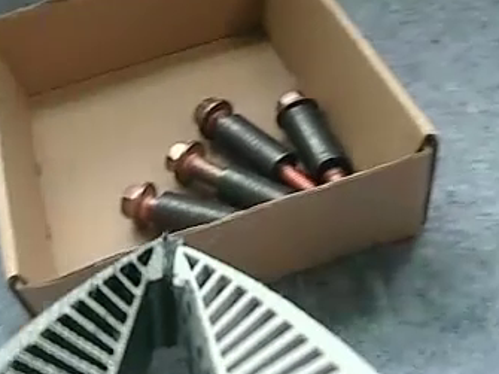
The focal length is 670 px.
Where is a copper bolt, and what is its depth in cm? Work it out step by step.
Location: (139, 195)
Edge pixels: (138, 184), (138, 224)
Apparent size = 224 - 184 = 40 px
Actual size: about 1.6 cm
Depth = focal length * actual size / apparent size = 670 * 1.6 / 40 = 26.8 cm
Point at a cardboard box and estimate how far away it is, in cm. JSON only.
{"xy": [96, 75], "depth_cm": 35.1}
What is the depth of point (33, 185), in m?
0.293
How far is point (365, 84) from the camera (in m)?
0.258
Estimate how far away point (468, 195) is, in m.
0.270
